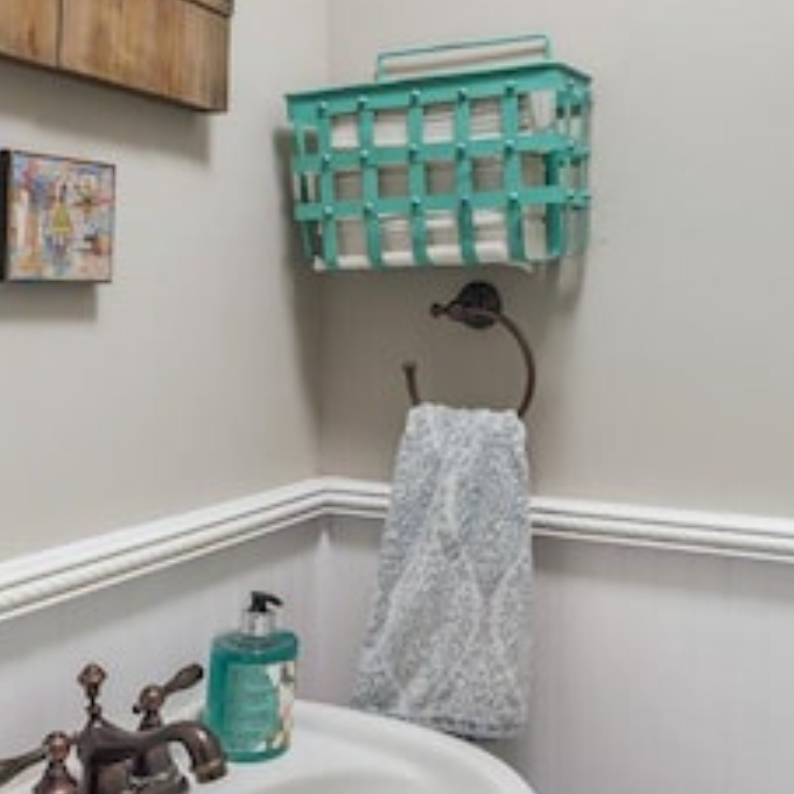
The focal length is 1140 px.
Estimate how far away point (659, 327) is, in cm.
113.3
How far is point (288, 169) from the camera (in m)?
1.233
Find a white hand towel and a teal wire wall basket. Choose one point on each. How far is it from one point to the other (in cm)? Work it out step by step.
White hand towel: pixel (452, 578), depth ≈ 113.3 cm
Teal wire wall basket: pixel (445, 159), depth ≈ 111.6 cm
Offset in the image plane ≈ 41.6 cm
Depth offset = 113.3 - 111.6 = 1.7 cm
Total distance = √(offset in the image plane² + depth offset²) = √(41.6² + 1.7²) = 41.6 cm
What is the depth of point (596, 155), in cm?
115.9
